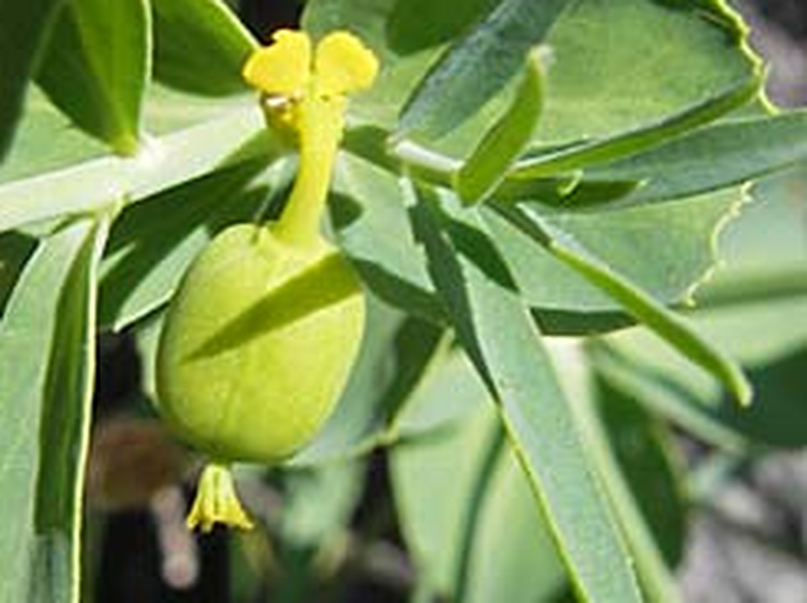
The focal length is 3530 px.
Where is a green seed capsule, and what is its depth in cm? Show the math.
Pixel: (268, 294)
Endpoints: (209, 525), (327, 37)
Size in the image = √((327 − 209)² + (525 − 37)²) = 502 px
Real size ≈ 1.5 cm
Depth = focal length × real size / size in the image = 3530 × 1.5 / 502 = 10.5 cm
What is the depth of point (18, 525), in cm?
10.9
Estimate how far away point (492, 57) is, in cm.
10.7
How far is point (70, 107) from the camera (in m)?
0.114
